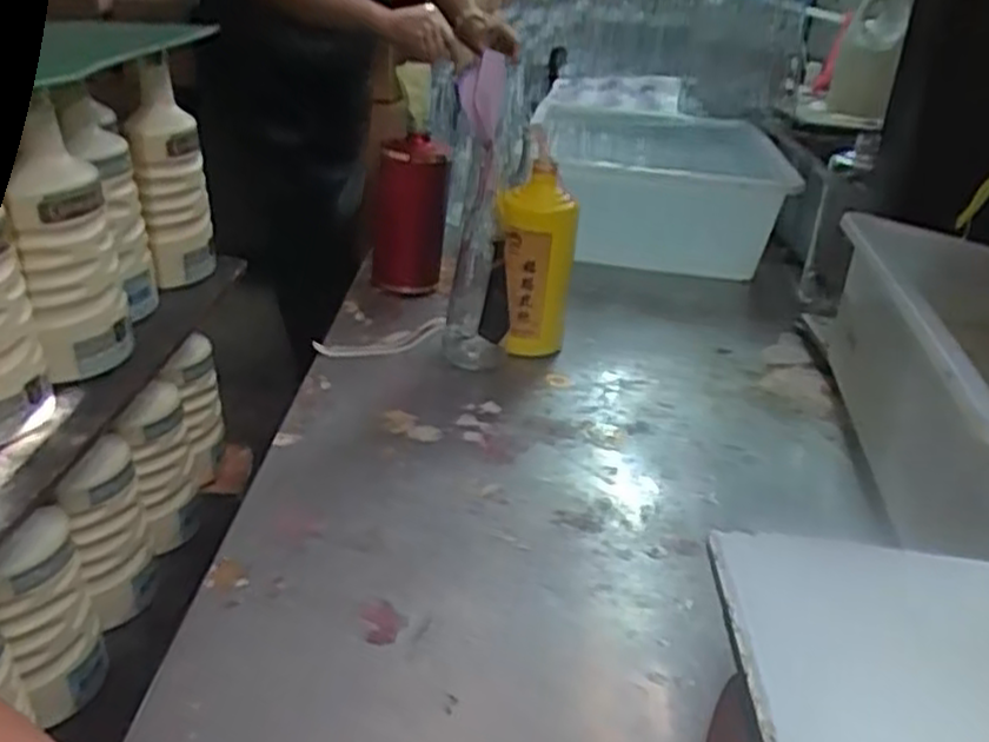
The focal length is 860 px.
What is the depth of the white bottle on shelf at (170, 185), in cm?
84.6
